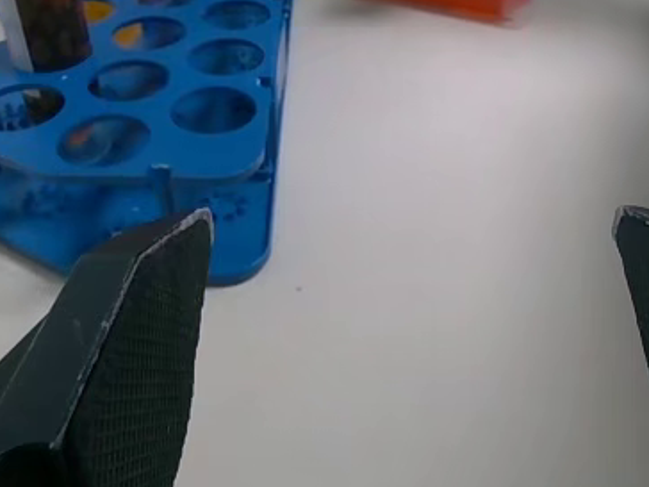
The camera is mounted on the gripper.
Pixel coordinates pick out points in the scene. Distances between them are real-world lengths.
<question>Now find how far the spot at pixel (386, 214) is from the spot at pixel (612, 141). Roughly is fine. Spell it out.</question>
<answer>one hundred eighteen millimetres</answer>
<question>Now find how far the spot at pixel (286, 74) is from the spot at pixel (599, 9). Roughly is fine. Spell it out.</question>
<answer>two hundred six millimetres</answer>
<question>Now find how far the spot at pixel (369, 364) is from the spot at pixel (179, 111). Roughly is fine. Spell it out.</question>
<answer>one hundred five millimetres</answer>
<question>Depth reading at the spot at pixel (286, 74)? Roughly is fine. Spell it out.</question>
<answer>three hundred thirty-nine millimetres</answer>
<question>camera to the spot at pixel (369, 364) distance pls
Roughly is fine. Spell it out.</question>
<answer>two hundred eighteen millimetres</answer>
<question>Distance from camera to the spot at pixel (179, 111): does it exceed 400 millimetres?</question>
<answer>no</answer>
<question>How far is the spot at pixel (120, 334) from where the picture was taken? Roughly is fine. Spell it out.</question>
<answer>seventy-one millimetres</answer>
